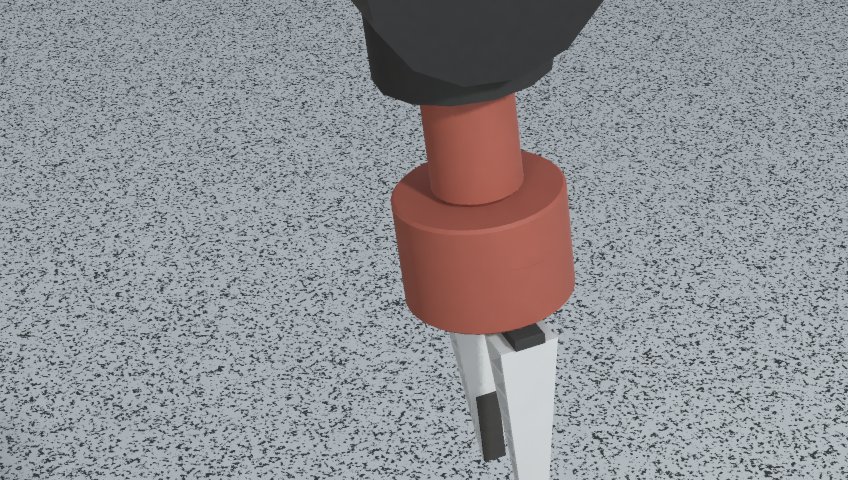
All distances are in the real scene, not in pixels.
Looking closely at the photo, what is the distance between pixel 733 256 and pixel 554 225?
2.018 meters

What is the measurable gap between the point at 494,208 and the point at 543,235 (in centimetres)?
2.6

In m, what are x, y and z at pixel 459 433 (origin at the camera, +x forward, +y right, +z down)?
(2.274, 0.050, 0.272)

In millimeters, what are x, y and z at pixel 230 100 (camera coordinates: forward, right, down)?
(3283, -393, -284)

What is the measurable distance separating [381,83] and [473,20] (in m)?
0.070

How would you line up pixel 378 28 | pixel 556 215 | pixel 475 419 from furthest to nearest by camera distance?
1. pixel 475 419
2. pixel 556 215
3. pixel 378 28

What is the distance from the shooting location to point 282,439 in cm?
226.4

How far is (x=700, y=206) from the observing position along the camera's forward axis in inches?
112.88

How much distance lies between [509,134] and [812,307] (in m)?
1.926

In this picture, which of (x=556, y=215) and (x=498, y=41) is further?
(x=556, y=215)

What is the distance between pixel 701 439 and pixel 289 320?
26.77 inches

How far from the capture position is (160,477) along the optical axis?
2190 millimetres

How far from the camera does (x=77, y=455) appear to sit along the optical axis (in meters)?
2.234

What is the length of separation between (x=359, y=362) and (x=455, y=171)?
171.6 centimetres

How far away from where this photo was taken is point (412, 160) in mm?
3036

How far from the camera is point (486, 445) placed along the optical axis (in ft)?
2.841

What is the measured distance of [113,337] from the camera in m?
2.500

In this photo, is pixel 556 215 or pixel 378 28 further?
pixel 556 215

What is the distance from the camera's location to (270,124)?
125.21 inches

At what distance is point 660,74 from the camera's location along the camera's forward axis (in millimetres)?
3385

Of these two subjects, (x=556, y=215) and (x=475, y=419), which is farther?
(x=475, y=419)

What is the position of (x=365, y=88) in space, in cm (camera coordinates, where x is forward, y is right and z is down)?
(333.1, -12.1, -31.2)

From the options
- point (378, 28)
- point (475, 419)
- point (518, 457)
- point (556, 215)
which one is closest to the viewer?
point (378, 28)
